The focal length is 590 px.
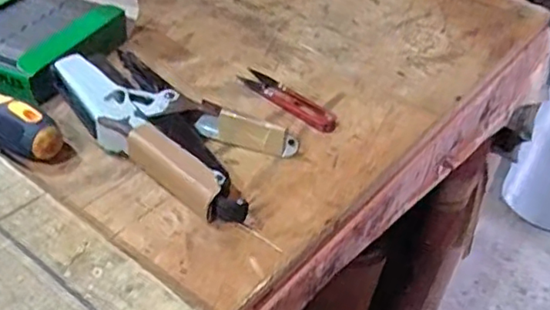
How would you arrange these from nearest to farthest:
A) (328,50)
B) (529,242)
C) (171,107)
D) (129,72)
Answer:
(171,107) → (129,72) → (328,50) → (529,242)

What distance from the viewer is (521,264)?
142.9 cm

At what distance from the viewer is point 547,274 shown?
1417 mm

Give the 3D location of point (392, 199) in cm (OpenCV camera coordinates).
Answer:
(9.1, 3.4, 45.5)

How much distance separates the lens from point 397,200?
0.472 m

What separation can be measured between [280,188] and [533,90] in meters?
0.425

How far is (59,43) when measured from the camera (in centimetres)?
46.9

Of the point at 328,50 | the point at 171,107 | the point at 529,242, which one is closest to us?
the point at 171,107

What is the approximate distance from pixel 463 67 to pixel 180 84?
0.857 feet

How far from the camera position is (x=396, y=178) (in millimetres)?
451

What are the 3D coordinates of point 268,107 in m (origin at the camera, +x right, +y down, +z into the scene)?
(-0.005, -0.038, 0.471)

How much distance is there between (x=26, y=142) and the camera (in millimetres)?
382

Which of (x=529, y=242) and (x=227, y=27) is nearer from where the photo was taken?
(x=227, y=27)

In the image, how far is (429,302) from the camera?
0.971 meters

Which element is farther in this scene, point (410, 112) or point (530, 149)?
point (530, 149)

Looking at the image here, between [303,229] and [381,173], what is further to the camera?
[381,173]

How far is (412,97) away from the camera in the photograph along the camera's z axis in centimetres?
50.5

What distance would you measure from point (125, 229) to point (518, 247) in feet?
4.356

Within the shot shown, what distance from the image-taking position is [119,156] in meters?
0.410

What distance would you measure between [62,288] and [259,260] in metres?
0.112

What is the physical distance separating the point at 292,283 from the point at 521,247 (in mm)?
1277

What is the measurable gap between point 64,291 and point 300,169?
18.4cm

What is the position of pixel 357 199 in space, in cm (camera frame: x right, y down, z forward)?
(5.7, 3.1, 40.6)
